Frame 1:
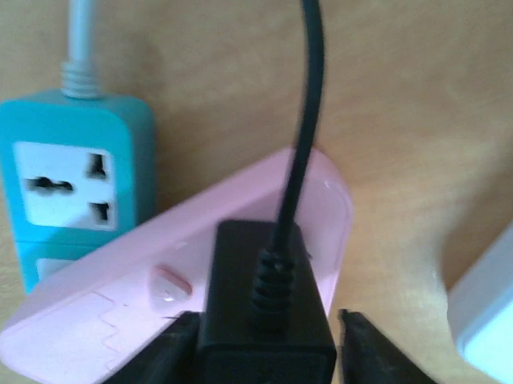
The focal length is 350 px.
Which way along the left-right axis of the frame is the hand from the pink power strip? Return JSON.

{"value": "right"}

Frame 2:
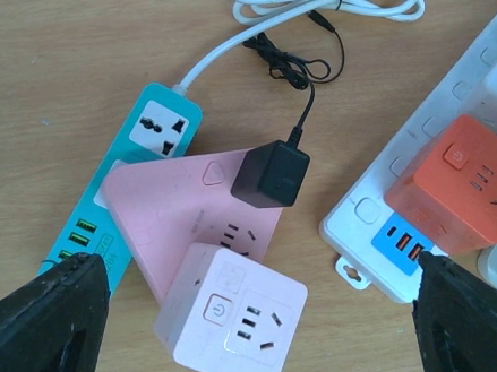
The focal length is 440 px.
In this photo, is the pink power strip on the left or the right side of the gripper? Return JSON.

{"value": "left"}

